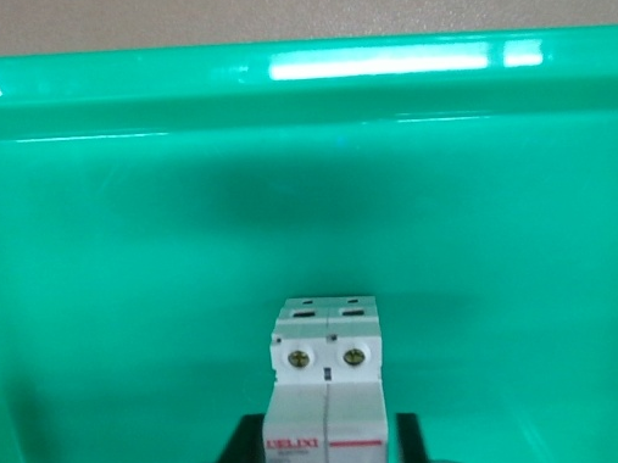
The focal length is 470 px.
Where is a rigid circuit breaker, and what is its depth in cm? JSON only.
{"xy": [326, 419], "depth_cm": 13.6}
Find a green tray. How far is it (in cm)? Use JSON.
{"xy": [532, 191], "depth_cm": 17.8}
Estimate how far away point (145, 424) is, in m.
0.207
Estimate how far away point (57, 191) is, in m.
0.177
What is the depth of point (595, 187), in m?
0.178
